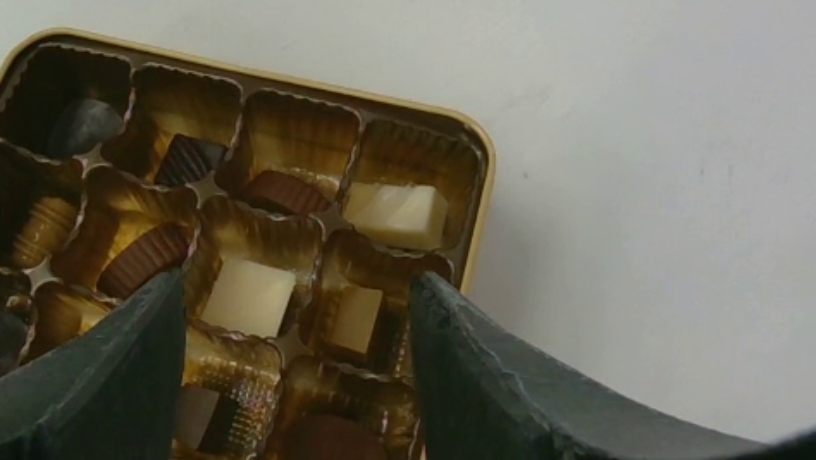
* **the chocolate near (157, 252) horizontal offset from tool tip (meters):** left 0.05
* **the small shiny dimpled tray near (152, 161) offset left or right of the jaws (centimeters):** left 6
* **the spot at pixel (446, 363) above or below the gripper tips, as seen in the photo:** below
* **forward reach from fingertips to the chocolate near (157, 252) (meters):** 0.07
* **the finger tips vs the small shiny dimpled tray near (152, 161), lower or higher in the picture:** lower
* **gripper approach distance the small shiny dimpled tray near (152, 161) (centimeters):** 11
